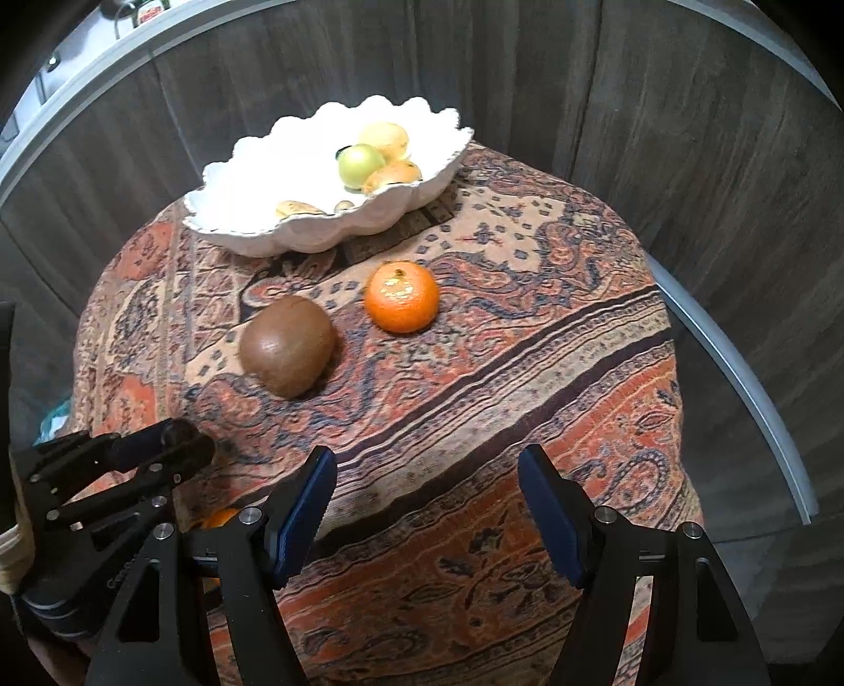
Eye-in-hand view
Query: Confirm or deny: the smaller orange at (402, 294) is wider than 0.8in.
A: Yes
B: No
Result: A
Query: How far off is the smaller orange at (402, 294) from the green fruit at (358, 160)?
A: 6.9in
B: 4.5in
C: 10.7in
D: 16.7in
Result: A
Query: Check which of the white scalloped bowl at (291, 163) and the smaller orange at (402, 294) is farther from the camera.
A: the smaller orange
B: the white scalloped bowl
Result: B
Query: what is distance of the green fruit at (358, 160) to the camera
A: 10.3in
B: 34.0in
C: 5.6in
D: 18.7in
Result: A
